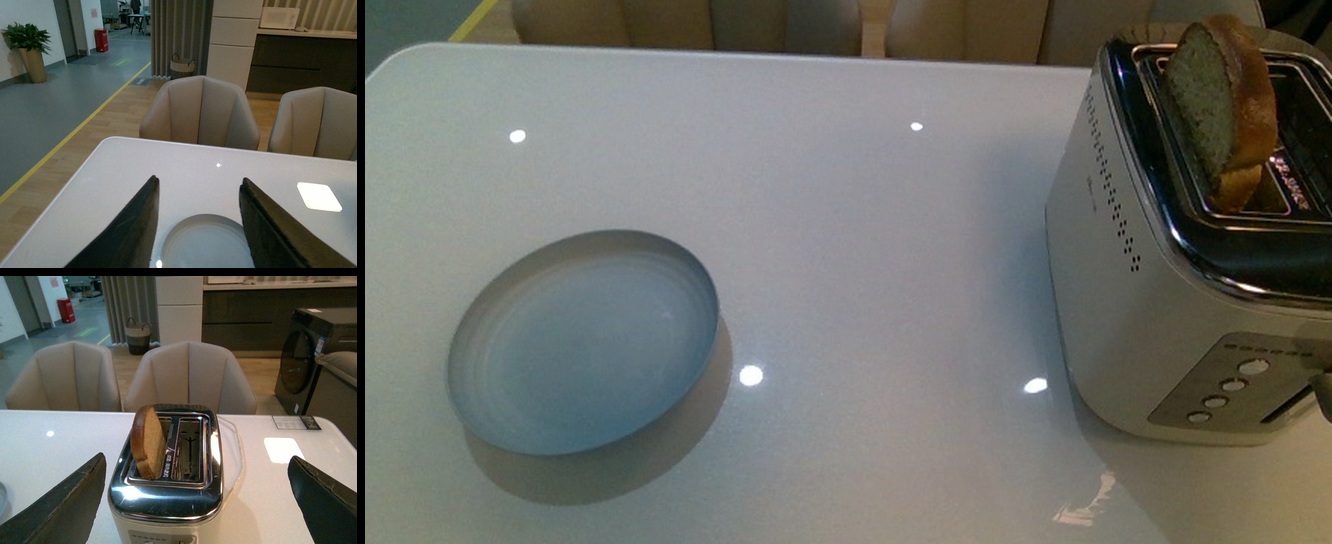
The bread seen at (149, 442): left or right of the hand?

left

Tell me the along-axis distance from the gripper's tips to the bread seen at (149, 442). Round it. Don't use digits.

eighteen centimetres

